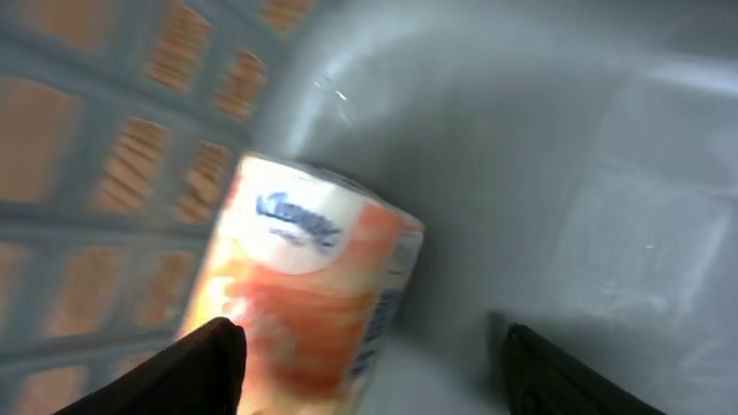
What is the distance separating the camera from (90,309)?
0.108 meters

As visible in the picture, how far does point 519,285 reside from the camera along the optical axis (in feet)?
0.352

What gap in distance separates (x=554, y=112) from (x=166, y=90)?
113mm

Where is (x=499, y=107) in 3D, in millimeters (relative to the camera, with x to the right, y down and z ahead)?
(40, -31, 116)

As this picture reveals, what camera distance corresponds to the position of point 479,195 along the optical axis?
11.5cm

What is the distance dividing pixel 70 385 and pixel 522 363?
127 millimetres

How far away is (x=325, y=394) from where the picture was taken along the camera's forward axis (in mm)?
96

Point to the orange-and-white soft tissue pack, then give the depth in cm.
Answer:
(306, 283), 9.5 cm

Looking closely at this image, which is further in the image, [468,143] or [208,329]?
[468,143]

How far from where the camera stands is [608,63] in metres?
0.105

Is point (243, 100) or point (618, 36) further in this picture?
point (243, 100)

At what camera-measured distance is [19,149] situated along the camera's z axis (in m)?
0.086

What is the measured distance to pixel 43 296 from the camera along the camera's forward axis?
0.321 ft

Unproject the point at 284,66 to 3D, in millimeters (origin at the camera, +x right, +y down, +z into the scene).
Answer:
(-32, -53, 138)

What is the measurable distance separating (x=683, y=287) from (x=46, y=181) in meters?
0.160

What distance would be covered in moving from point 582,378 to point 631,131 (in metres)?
0.071

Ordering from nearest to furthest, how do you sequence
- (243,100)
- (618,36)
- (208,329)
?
(208,329) < (618,36) < (243,100)

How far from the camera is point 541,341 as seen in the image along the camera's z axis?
3.18 inches
